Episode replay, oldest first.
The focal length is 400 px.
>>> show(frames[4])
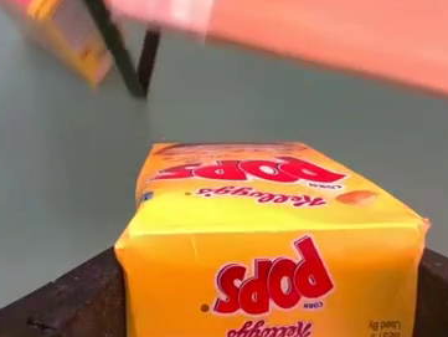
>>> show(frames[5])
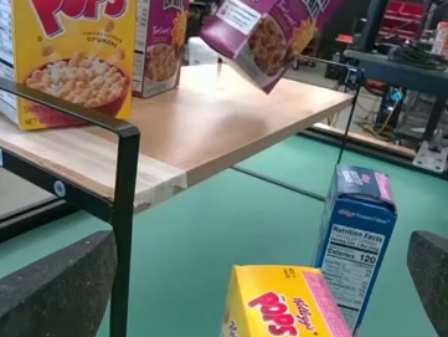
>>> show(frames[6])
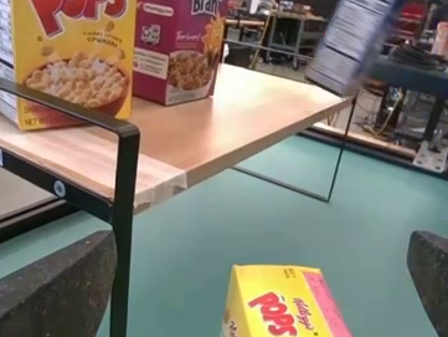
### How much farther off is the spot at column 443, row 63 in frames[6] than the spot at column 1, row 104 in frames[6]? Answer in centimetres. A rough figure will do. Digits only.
99

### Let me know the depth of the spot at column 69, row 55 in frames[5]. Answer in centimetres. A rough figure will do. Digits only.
23

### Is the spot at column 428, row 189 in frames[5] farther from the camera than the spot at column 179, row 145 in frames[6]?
yes

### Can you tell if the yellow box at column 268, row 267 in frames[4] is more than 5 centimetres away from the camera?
yes

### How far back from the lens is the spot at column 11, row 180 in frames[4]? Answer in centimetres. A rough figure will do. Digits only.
31

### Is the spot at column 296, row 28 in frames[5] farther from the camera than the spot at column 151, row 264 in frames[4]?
yes

